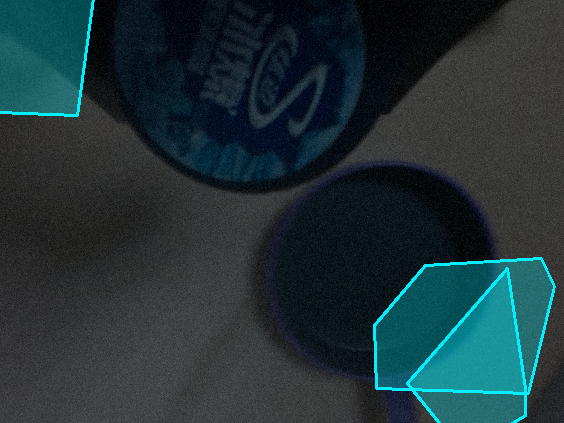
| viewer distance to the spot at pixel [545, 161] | 14.8 inches |
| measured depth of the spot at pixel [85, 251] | 14.8 inches |
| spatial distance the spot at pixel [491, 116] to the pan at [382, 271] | 5.1 inches |
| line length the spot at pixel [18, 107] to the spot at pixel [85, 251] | 4.1 inches |
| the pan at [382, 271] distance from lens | 15.0 inches |
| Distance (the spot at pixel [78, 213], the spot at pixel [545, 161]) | 12.8 inches |
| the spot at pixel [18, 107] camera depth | 14.1 inches |
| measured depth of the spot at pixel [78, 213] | 14.6 inches |
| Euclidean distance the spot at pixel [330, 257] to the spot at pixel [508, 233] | 5.0 inches |
